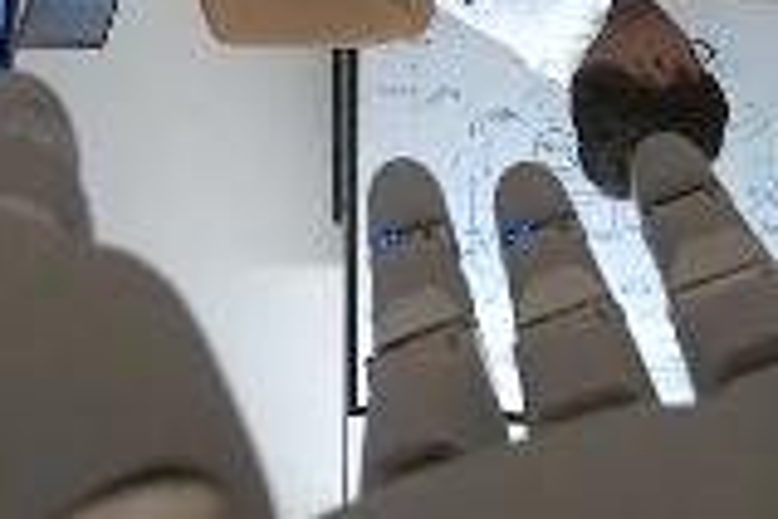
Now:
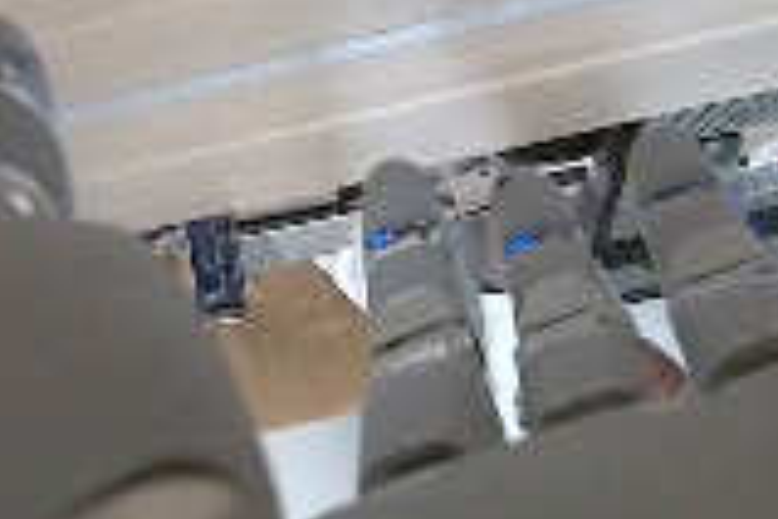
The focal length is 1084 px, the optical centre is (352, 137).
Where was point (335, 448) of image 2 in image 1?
[304, 79]
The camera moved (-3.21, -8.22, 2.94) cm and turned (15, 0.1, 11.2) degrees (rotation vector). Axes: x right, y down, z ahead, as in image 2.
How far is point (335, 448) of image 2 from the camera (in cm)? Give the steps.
Match in image 1: (304, 79)
Lens distortion: small, but non-square pixels can throw off triangulation
Depth ≈ 232.8 cm
